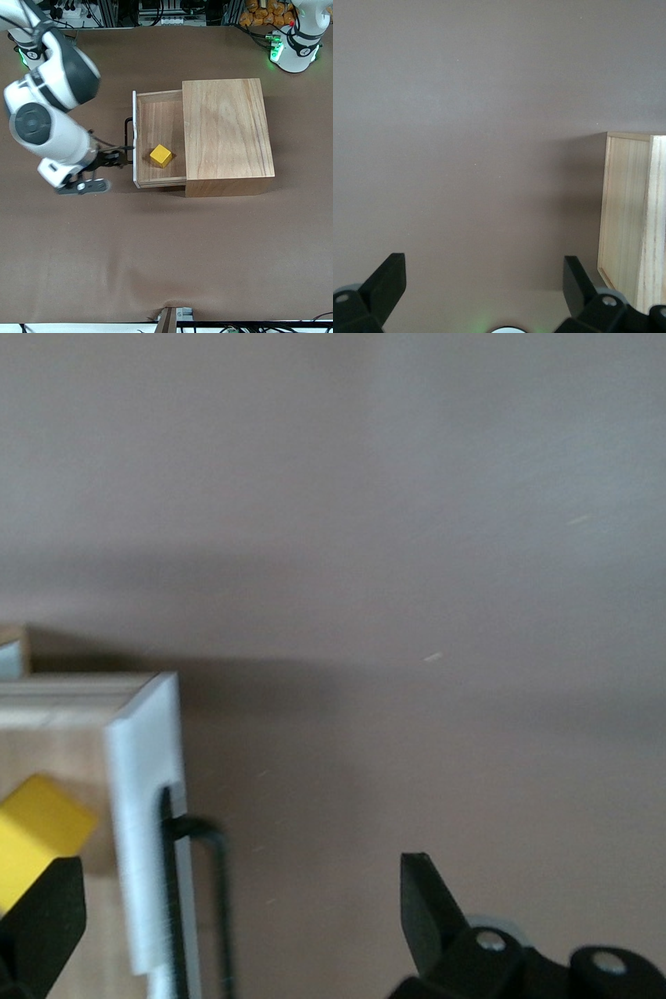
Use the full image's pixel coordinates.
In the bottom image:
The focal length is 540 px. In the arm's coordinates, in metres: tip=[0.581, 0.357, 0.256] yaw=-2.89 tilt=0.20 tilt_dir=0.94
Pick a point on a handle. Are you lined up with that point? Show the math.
Handle: at (218, 887)
Going straight down, the gripper lands at: (312, 666)
Gap right in the picture ≈ -0.041 m
Gap up in the picture ≈ -0.094 m
Picture right, in the arm's axes = (cos(yaw), sin(yaw)) = (cos(-2.89), sin(-2.89)) = (-0.969, -0.249)
Picture up, in the arm's axes = (-sin(yaw), cos(yaw)) = (0.249, -0.969)
Move = gap right · picture right + gap up · picture up = -0.041 · (-0.969, -0.249) + (-0.094) · (0.249, -0.969) = (0.016, 0.101) m
Goal = tip + move = (0.581, 0.357) + (0.016, 0.101) = (0.597, 0.458) m
Length of the move = √(0.016² + 0.101²) = 0.102 m
Lined up (within 0.02 m)? 0.102 ≥ 0.02, so no
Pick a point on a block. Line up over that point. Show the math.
Block: at (17, 844)
Going straight down, the gripper lands at: (312, 666)
Gap right in the picture ≈ -0.149 m
Gap up in the picture ≈ -0.065 m
Picture right, in the arm's axes = (cos(yaw), sin(yaw)) = (cos(-2.89), sin(-2.89)) = (-0.969, -0.249)
Picture up, in the arm's axes = (-sin(yaw), cos(yaw)) = (0.249, -0.969)
Move = gap right · picture right + gap up · picture up = -0.149 · (-0.969, -0.249) + (-0.065) · (0.249, -0.969) = (0.128, 0.100) m
Goal = tip + move = (0.581, 0.357) + (0.128, 0.100) = (0.709, 0.457) m
Length of the move = √(0.128² + 0.100²) = 0.162 m
Lined up before the move (within 0.02 m)? 0.162 ≥ 0.02, so no
